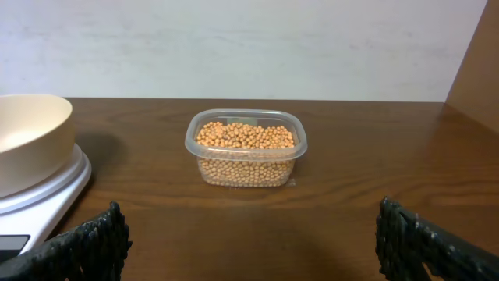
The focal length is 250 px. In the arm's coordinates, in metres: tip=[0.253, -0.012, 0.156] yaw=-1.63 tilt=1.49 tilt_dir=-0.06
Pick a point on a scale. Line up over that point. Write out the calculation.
Scale: at (47, 194)
Where the gripper would land: below the picture
Gap right in the picture ≈ -0.227 m
Gap up in the picture ≈ 0.149 m
Picture right, in the arm's axes = (cos(yaw), sin(yaw)) = (cos(-1.63), sin(-1.63)) = (-0.059, -0.998)
Picture up, in the arm's axes = (-sin(yaw), cos(yaw)) = (0.998, -0.059)
Move = gap right · picture right + gap up · picture up = -0.227 · (-0.059, -0.998) + 0.149 · (0.998, -0.059) = (0.162, 0.218) m
New position = tip + move = (0.253, -0.012) + (0.162, 0.218) = (0.415, 0.206) m
Length of the move = √(0.162² + 0.218²) = 0.272 m
Lined up already (within 0.02 m)? 0.272 ≥ 0.02, so no
